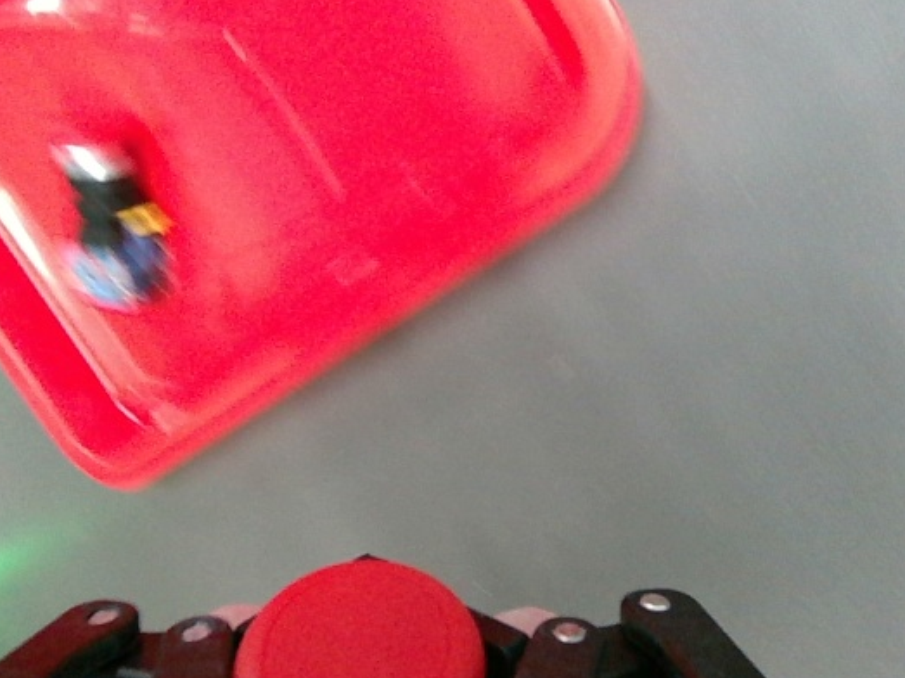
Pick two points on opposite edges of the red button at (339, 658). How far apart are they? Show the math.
True span: about 3.5 cm
Edge pixels: (237, 658), (483, 658)
Span in the image = 483 - 237 = 246 px
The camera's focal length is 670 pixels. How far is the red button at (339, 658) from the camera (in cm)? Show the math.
Distance = focal length * true span / span in the image = 670 * 3.5 / 246 = 9.5 cm
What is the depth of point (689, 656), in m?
0.090
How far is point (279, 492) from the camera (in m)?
0.339
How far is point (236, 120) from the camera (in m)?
0.274
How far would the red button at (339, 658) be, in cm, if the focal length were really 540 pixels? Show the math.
Distance = focal length * true span / span in the image = 540 * 3.5 / 246 = 7.7 cm
